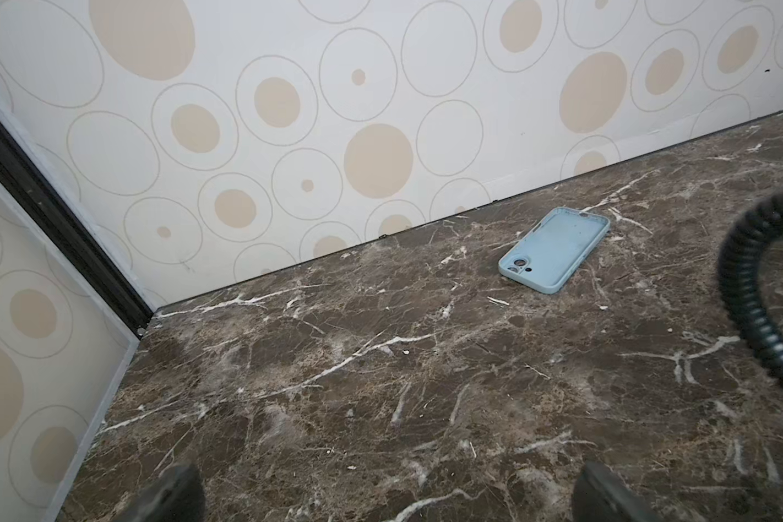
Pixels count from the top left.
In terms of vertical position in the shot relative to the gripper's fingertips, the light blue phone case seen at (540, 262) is further up.
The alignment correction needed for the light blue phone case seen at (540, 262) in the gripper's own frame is 189 millimetres right and 102 millimetres down.
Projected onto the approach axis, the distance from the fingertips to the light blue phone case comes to 339 millimetres.
